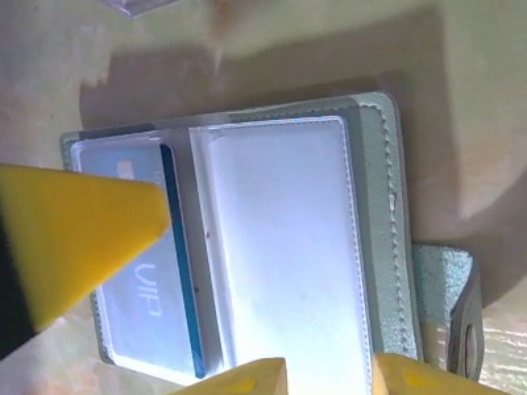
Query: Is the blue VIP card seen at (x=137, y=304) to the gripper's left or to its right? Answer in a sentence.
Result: It's left for the blue VIP card seen at (x=137, y=304).
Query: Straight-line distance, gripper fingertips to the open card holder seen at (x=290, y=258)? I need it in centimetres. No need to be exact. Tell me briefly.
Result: My estimate: 6 centimetres.
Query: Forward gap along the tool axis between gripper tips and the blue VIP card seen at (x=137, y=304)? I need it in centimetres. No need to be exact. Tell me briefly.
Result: Estimated 9 centimetres.
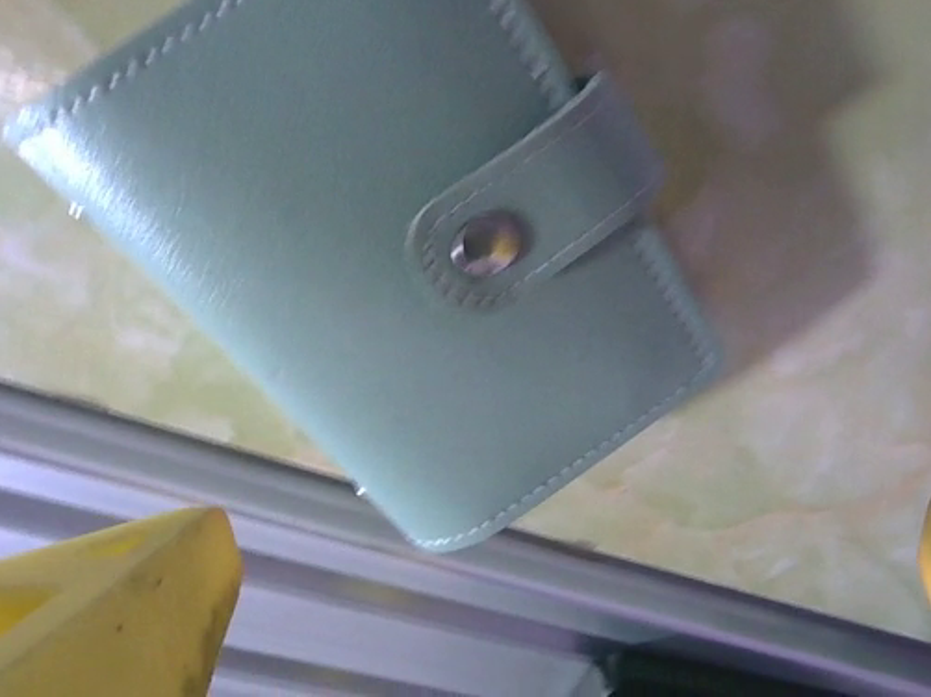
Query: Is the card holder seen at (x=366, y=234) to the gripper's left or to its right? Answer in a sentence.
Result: It's left for the card holder seen at (x=366, y=234).
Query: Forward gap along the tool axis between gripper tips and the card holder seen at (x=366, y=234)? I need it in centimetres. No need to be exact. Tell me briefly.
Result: Estimated 3 centimetres.
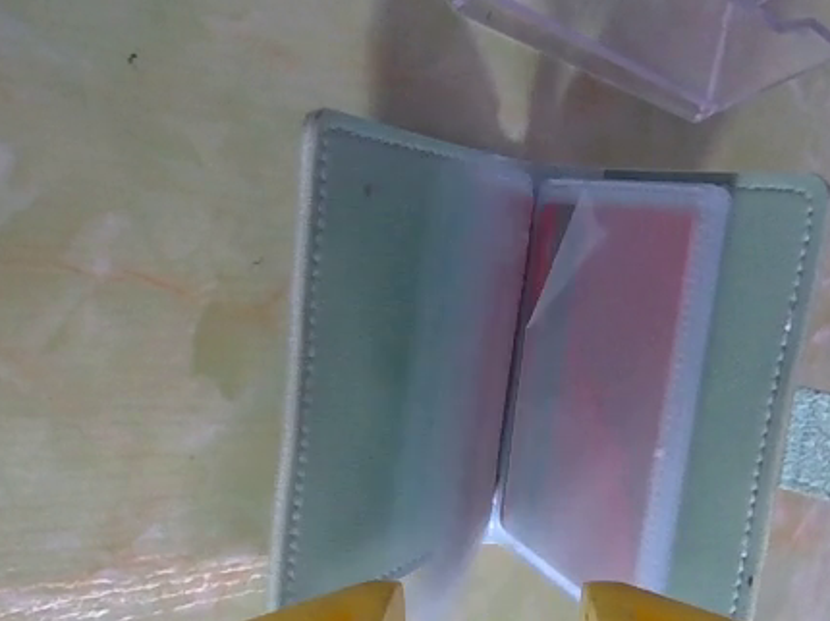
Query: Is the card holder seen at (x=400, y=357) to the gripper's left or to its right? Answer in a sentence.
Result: It's left for the card holder seen at (x=400, y=357).
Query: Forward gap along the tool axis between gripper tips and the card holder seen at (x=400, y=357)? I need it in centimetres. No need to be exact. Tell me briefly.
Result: Estimated 7 centimetres.
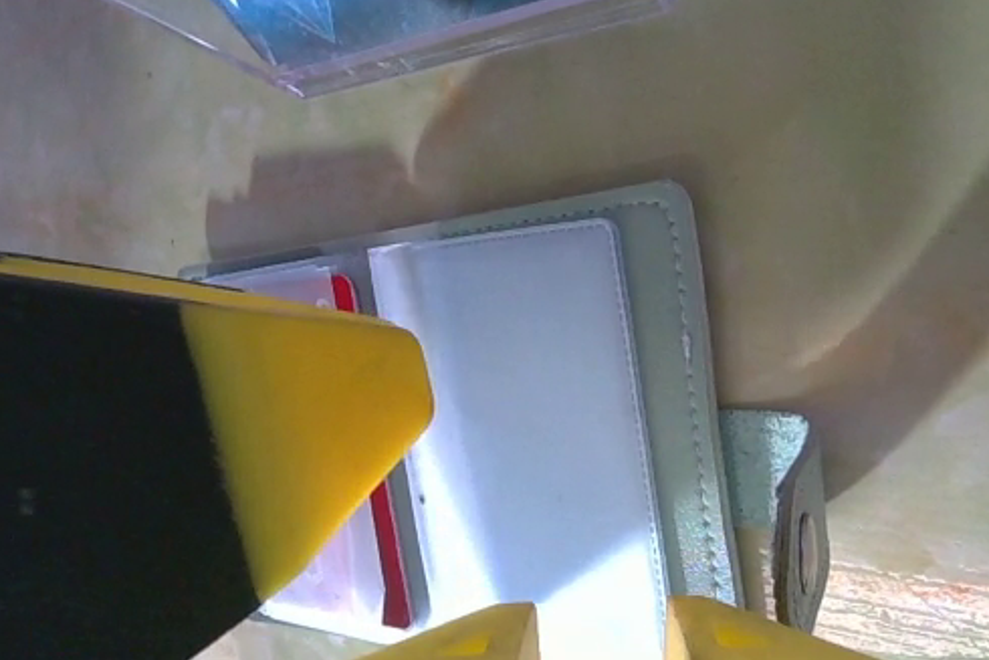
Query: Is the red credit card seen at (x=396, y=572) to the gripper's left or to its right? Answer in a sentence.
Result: It's left for the red credit card seen at (x=396, y=572).
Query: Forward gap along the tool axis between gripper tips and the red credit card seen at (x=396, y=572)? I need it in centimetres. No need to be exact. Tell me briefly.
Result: Estimated 7 centimetres.
